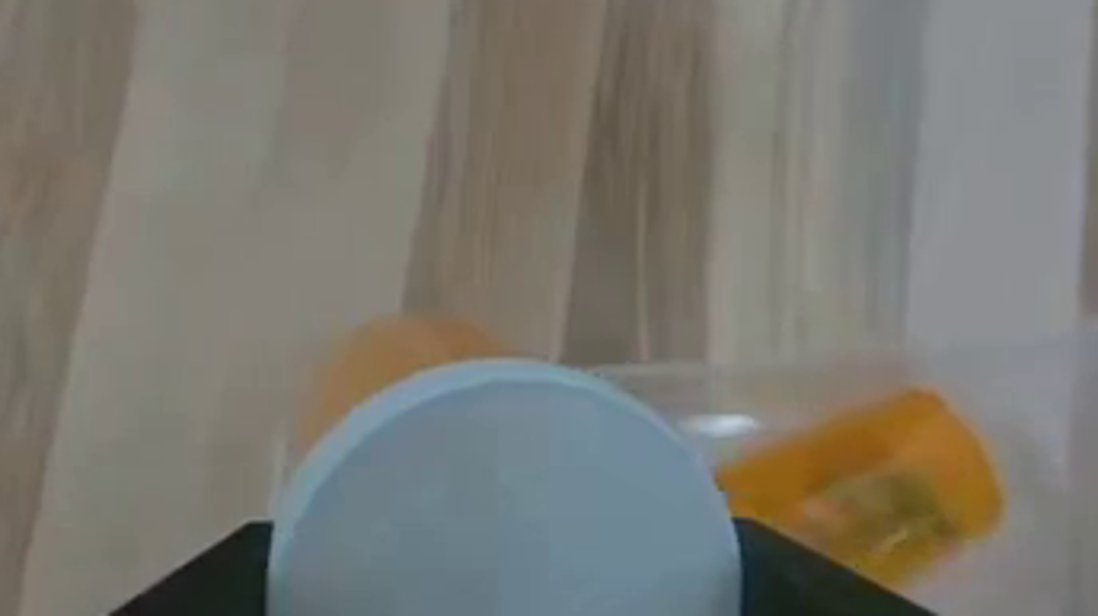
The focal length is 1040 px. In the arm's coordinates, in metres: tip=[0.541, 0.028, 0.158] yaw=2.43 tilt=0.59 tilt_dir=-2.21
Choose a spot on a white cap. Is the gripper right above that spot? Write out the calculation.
White cap: pixel (505, 582)
Spot straight below the gripper: (498, 556)
Gap right in the image ~ 0.000 m
Gap up in the image ~ -0.003 m
Image right, in the arm's axes = (cos(yaw), sin(yaw)) = (cos(2.43), sin(2.43)) = (-0.757, 0.653)
Image up, in the arm's axes = (-sin(yaw), cos(yaw)) = (-0.653, -0.757)
Move = gap right * image right + gap up * image up = 0.000 * (-0.757, 0.653) + (-0.003) * (-0.653, -0.757) = (0.002, 0.002) m
Target = tip + move = (0.541, 0.028) + (0.002, 0.002) = (0.543, 0.030) m
Distance to move = sqrt(0.002**2 + 0.002**2) = 0.003 m
Lined up (within 0.02 m)? 0.003 < 0.02, so yes
